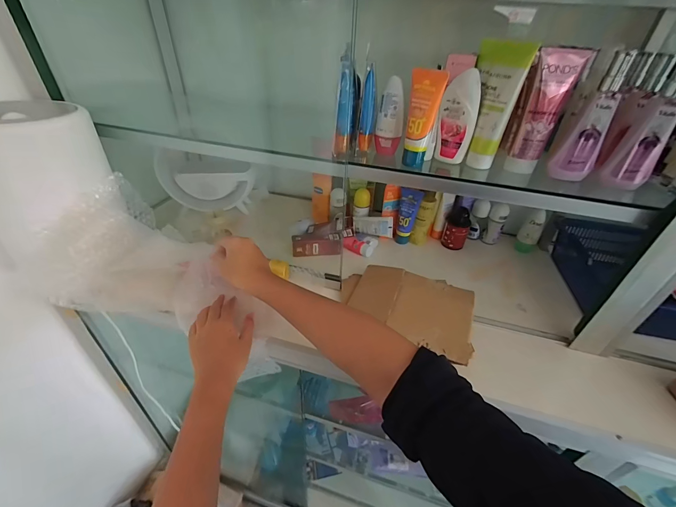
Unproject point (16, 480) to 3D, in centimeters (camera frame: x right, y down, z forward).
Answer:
(-80.5, 56.7, 76.8)

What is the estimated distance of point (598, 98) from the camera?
393mm

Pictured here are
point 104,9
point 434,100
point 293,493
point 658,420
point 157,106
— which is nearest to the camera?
point 434,100

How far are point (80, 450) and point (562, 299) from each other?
1.306 meters

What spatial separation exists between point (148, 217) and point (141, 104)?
0.338 m

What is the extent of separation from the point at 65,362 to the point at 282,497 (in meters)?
0.825

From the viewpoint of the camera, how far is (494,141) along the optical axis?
44.7cm

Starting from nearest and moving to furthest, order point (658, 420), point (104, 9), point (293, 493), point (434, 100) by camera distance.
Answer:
point (434, 100)
point (658, 420)
point (104, 9)
point (293, 493)

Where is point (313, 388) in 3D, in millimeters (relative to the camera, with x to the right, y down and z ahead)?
(-72, 399, 905)

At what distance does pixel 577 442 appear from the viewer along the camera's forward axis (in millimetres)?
430

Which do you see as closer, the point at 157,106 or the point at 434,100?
the point at 434,100

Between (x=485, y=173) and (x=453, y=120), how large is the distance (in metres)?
0.097

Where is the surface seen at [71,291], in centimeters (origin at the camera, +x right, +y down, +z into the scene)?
(-42.1, 6.0, 48.5)

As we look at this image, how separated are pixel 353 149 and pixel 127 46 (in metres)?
0.590

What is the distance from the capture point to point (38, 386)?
2.609ft

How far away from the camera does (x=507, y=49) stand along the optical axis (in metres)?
0.399

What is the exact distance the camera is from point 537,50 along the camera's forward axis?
15.06 inches

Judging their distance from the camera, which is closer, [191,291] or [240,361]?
[240,361]

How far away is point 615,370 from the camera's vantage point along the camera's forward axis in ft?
1.653

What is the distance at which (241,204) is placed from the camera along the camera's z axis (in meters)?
0.804

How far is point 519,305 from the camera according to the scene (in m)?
0.590

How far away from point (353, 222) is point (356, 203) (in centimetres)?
5.2

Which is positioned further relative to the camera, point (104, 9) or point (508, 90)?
point (104, 9)
